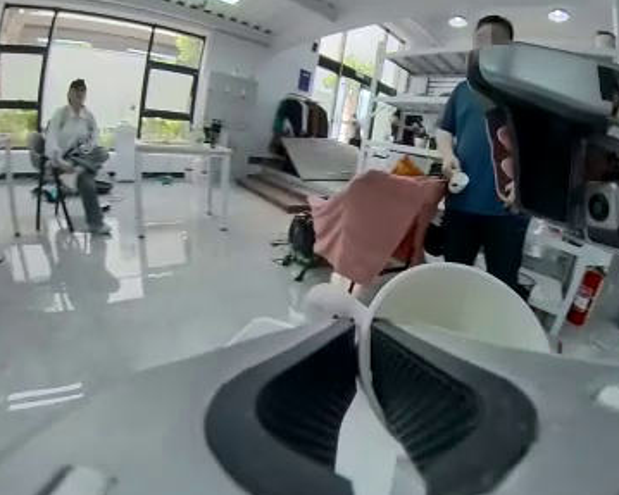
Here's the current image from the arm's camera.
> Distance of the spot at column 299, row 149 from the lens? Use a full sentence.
The z-distance from the camera to the spot at column 299, row 149 is 4364 millimeters.
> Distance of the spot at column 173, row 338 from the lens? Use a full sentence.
The z-distance from the camera to the spot at column 173, row 338 is 1236 millimeters.
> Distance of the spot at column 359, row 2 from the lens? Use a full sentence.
The z-distance from the camera to the spot at column 359, row 2 is 2364 millimeters.
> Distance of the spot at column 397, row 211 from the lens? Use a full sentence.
The z-distance from the camera to the spot at column 397, row 211 is 1126 millimeters.
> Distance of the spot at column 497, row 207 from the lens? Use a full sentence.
The z-distance from the camera to the spot at column 497, row 207 is 910 millimeters.
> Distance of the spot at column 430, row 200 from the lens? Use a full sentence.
The z-distance from the camera to the spot at column 430, row 200 is 1146 millimeters.
